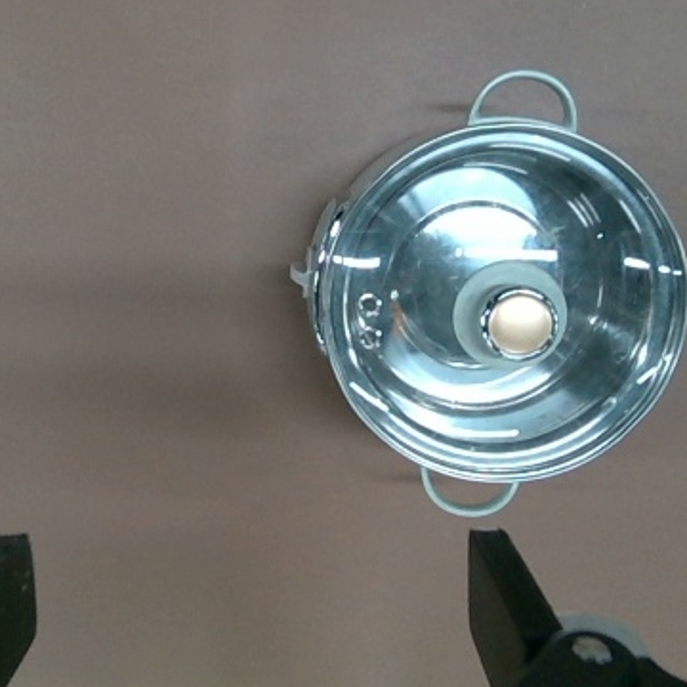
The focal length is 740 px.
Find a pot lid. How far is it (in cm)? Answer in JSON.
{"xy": [506, 283], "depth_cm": 44.2}
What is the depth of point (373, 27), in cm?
59.7
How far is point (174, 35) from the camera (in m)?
0.61
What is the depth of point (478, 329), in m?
0.45
